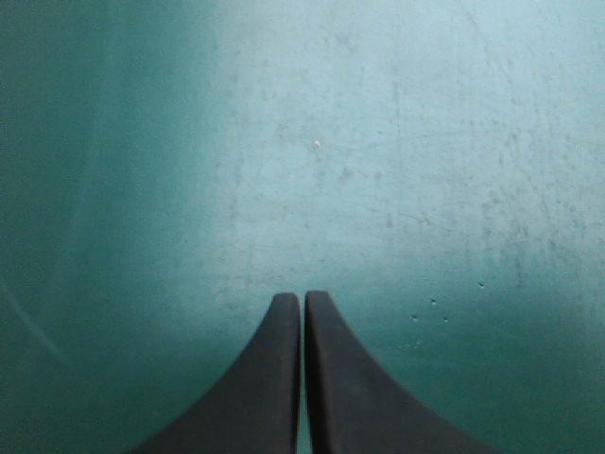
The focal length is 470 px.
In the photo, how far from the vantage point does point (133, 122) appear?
0.230m

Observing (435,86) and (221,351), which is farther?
(435,86)

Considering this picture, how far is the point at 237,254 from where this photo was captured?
224 mm

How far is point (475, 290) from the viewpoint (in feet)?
0.819

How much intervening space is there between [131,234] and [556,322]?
0.226 metres

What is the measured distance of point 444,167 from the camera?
0.268 metres

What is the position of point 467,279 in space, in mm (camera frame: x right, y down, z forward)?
(90, 41, 251)

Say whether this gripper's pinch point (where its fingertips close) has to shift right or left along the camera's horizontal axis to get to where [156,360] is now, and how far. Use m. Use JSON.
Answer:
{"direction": "left", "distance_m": 0.062}

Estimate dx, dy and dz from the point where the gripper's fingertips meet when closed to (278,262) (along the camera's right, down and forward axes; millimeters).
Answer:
(-12, -3, 107)

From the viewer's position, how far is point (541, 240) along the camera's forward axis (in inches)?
10.62

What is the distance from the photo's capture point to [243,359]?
0.084 metres

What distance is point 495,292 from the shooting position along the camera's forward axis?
25.3cm

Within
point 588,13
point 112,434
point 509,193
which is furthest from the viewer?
point 588,13

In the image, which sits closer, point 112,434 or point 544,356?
point 112,434

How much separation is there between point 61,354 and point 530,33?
33.1cm

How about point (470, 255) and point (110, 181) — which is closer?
point (110, 181)

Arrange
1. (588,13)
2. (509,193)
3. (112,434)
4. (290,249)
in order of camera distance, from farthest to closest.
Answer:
(588,13) → (509,193) → (290,249) → (112,434)

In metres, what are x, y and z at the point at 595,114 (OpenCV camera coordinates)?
(0.194, -0.058, 0.309)

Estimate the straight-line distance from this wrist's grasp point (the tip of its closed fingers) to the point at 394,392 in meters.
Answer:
0.048

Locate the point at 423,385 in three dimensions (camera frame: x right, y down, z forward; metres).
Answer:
(0.060, 0.088, 0.228)

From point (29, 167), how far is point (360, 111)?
6.64 inches

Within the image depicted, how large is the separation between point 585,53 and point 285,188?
0.239 meters

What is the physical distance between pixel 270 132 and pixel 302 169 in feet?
0.085

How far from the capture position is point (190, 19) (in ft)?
0.840

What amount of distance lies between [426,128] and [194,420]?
0.238m

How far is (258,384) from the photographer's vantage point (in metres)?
0.076

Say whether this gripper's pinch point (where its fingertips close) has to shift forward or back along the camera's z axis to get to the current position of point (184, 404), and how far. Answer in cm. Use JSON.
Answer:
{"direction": "forward", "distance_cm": 7.9}
